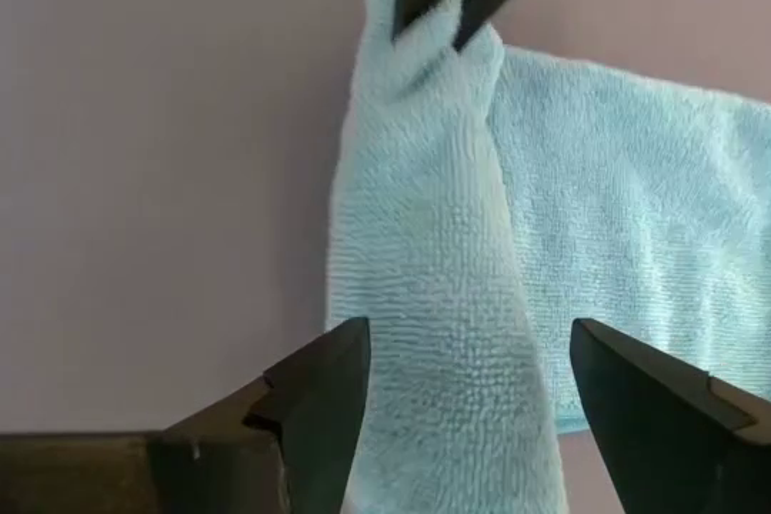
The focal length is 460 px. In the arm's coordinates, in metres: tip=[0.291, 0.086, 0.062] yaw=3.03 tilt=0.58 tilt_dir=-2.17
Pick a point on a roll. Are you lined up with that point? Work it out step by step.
Roll: at (437, 286)
Going straight down, the gripper lands at: (449, 336)
Offset right in the picture ≈ -0.002 m
Offset up in the picture ≈ 0.013 m
Picture right, in the arm's axes = (cos(yaw), sin(yaw)) = (cos(3.03), sin(3.03)) = (-0.994, 0.111)
Picture up, in the arm's axes = (-sin(yaw), cos(yaw)) = (-0.111, -0.994)
Move = offset right × picture right + offset up × picture up = -0.002 × (-0.994, 0.111) + 0.013 × (-0.111, -0.994) = (0.001, -0.013) m
Goal = tip + move = (0.291, 0.086) + (0.001, -0.013) = (0.292, 0.073) m
Distance to move = √(0.001² + (-0.013)²) = 0.013 m
Lined up (within 0.02 m)? 0.013 < 0.02, so yes
